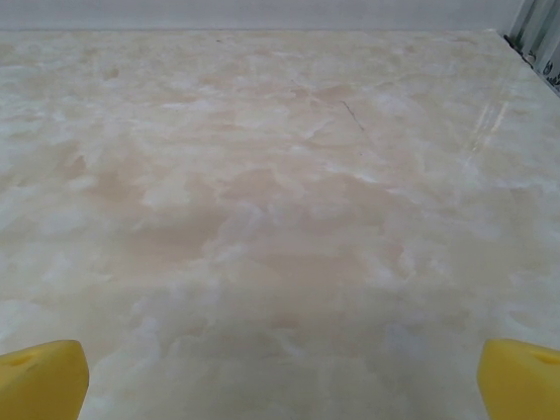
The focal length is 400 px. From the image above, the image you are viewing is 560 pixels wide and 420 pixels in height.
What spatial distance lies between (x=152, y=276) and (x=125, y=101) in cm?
16.4

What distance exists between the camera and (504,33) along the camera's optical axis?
44.0 centimetres

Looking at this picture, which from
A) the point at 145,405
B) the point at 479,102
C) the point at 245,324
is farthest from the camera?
the point at 479,102

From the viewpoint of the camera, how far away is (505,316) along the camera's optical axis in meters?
0.189

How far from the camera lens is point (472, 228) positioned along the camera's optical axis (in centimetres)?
22.6

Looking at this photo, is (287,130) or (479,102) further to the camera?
(479,102)

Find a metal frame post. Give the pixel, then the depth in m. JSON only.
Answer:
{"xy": [551, 8], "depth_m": 0.401}

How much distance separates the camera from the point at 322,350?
17.6 cm

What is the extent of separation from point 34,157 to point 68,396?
21.8 cm

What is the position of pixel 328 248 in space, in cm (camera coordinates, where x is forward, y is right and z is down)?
(21.3, 2.6, 2.1)

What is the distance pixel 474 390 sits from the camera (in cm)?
16.5

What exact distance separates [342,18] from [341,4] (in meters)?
0.015

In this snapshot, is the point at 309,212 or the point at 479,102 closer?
the point at 309,212

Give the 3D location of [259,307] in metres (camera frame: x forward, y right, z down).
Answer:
(0.189, -0.010, 0.046)

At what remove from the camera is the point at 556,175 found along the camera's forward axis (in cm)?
25.8

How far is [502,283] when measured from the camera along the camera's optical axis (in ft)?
0.660

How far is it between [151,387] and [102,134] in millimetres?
183

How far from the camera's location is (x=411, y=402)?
0.530 ft
